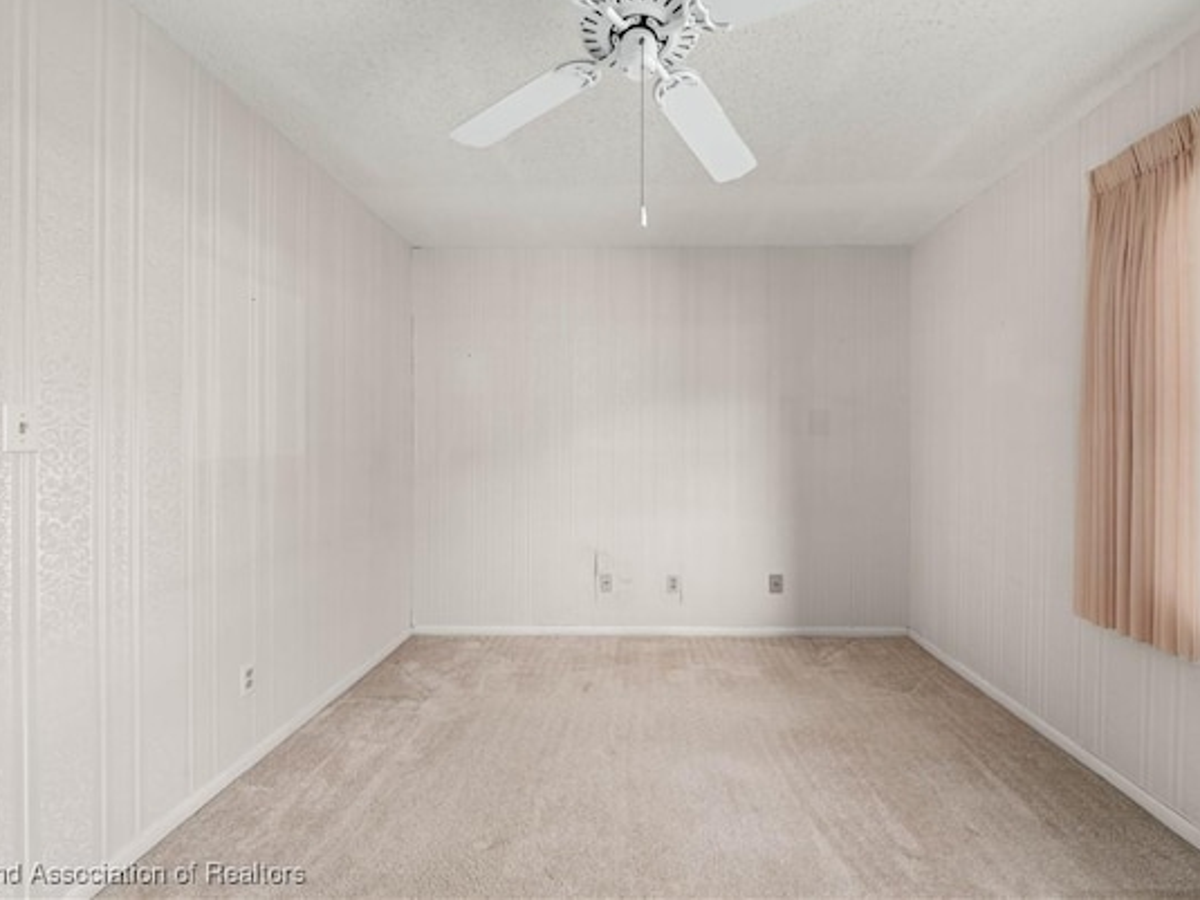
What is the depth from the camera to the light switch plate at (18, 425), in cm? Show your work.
Edges: (16, 403), (18, 452)
Real size across the line of sight ≈ 11.1 cm
Apparent size = √((18 − 16)² + (452 − 403)²) = 49 px
Focal length ≈ 660 px
Distance from the camera = focal length × real size ÷ apparent size = 660 × 11.1 ÷ 49 = 149.5 cm
